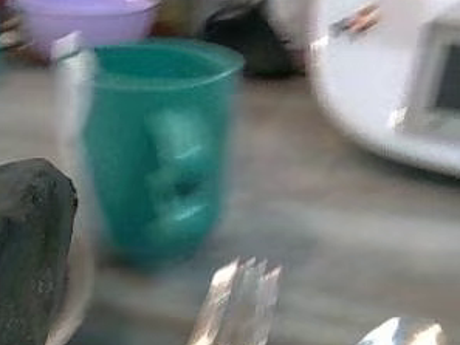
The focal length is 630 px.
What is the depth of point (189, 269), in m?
0.281
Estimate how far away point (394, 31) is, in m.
0.405
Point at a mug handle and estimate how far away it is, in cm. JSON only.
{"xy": [178, 133], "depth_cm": 23.1}
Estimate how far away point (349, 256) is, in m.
0.303
